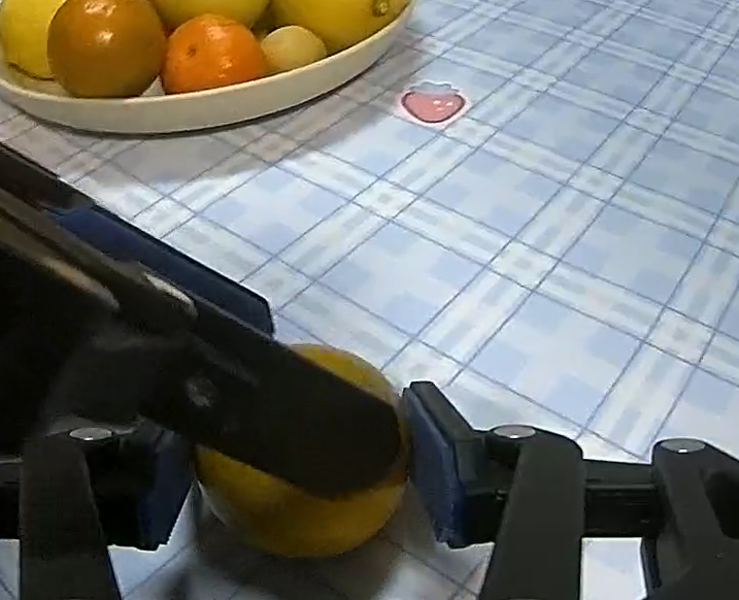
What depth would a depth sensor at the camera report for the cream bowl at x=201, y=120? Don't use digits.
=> Twenty-six centimetres.
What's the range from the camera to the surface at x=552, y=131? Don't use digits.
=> Twenty-seven centimetres.
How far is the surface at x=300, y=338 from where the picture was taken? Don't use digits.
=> Twenty centimetres.
